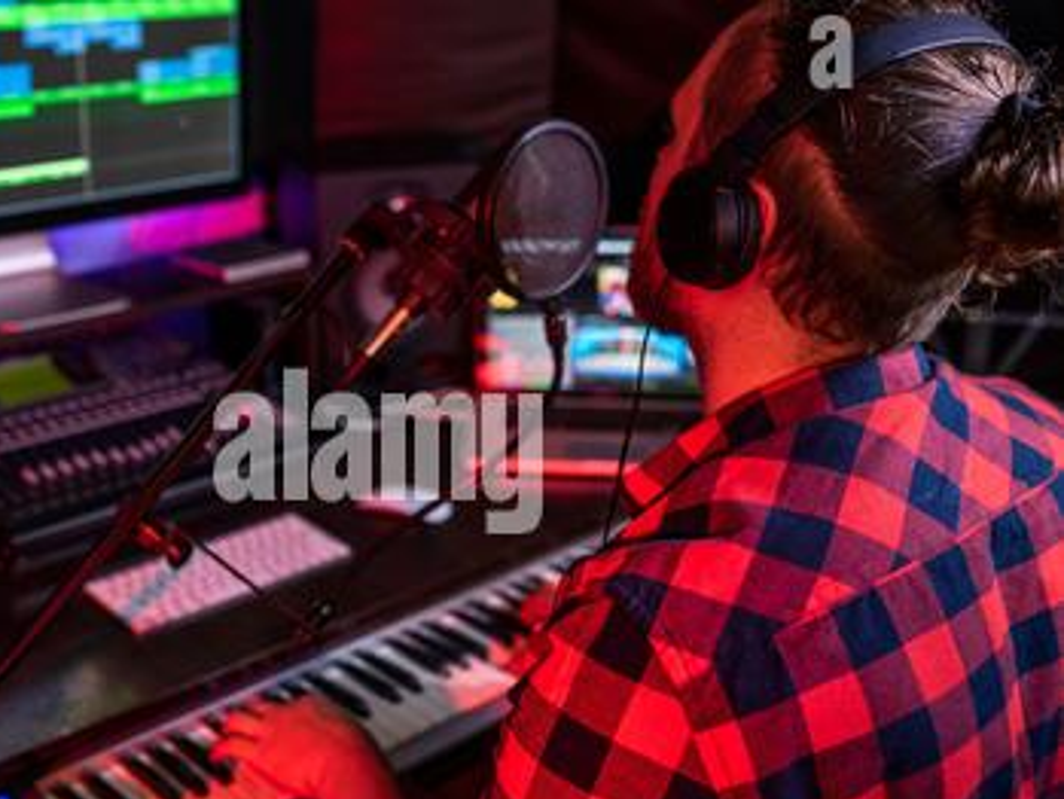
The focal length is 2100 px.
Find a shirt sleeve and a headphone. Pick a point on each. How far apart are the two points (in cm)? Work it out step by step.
Shirt sleeve: pixel (589, 785), depth: about 131.4 cm
Headphone: pixel (724, 181), depth: about 133.8 cm
Offset across the image: about 39.1 cm
Depth offset = 133.8 - 131.4 = 2.4 cm
Total distance = sqrt(offset across the image^2 + depth offset^2) = sqrt(39.1^2 + 2.4^2) = 39.2 cm
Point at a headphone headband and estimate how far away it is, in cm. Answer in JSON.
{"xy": [864, 68], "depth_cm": 129.5}
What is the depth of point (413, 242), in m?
1.402
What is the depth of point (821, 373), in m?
1.363
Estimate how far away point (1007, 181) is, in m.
1.282
